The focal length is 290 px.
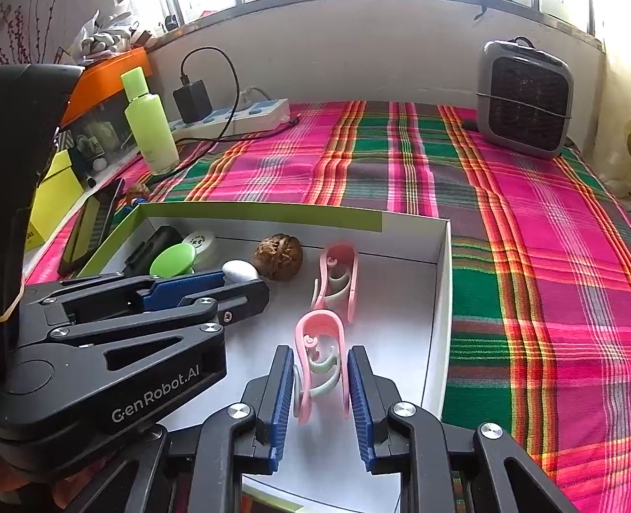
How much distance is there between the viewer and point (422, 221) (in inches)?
5.88

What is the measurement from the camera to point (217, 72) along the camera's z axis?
492 mm

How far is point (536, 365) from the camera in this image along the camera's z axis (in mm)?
111

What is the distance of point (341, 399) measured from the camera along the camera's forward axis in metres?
0.122

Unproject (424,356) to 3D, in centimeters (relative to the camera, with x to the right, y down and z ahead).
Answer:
(5.4, 4.8, 12.9)

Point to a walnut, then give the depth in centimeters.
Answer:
(280, 256), 16.1 centimeters

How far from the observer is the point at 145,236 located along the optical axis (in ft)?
0.749

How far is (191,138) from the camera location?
38.5cm

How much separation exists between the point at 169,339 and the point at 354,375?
0.065m

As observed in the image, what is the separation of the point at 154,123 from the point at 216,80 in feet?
0.942

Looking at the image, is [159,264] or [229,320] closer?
[229,320]

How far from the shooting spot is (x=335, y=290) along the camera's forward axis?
0.494 ft

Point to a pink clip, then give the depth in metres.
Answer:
(319, 362), 0.115 metres

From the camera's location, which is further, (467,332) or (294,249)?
(294,249)

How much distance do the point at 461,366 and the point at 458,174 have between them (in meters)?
0.185

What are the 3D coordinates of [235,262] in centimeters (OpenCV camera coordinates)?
(-4.6, 0.3, 16.3)

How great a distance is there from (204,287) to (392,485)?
0.457 ft

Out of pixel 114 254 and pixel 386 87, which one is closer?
pixel 114 254

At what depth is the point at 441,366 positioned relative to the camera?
0.320 ft
